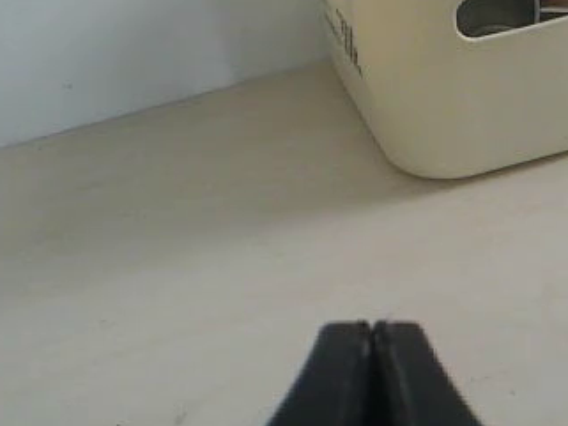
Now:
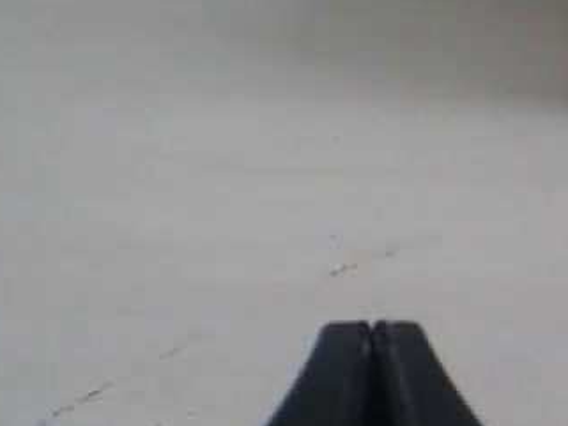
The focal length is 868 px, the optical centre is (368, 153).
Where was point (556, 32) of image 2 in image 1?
[297, 144]
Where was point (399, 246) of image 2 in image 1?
[186, 411]
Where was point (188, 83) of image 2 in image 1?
out of view
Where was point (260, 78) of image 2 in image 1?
[14, 285]
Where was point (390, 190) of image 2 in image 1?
[167, 355]
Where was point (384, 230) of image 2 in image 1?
[169, 399]
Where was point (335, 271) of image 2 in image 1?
out of view
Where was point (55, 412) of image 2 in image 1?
out of view
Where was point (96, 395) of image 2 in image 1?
out of view
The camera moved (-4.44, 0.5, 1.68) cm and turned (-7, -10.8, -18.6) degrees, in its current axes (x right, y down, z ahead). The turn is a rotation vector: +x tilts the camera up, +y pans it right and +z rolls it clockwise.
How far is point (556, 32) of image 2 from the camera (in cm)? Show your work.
Same point in image 1: (297, 144)
Lens distortion: small
With the camera's turn undone = (297, 144) rotated by (7, 10.8, 18.6) degrees = (483, 43)
Parallax in x = 483 - 556 = -73 px
Pixels from centre = 483 - 368 = 115 px
Depth = (focal length * move right - pixels from centre * move ahead) / parallax = (868 * (-4.44) - 115 * 1.68) / (-73) = (-3853.92 - 193.2) / (-73) = -4047.12 / (-73) = 55.4 cm
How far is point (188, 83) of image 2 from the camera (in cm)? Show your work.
Same point in image 1: out of view, so can't triangulate
Estimated depth: about 49.7 cm
